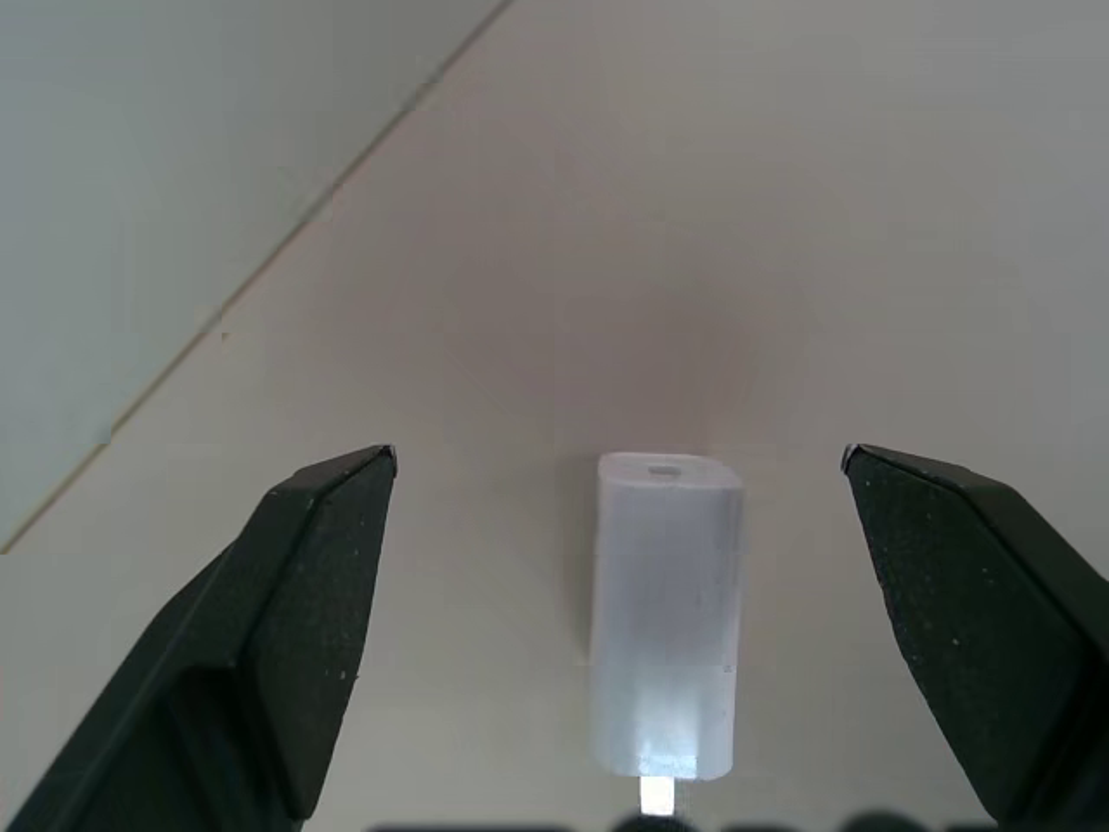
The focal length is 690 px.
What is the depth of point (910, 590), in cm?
8.6
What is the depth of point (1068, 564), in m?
0.07
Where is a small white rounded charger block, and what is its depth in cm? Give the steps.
Position in the image: (664, 649)
Edge pixels: (659, 776), (673, 454)
Size in pixels = √((673 - 659)² + (776 - 454)²) = 322 px
Actual size ≈ 5.5 cm
Distance from the camera = focal length · actual size / size in pixels = 690 · 5.5 / 322 = 11.8 cm
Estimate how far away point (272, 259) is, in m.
0.14
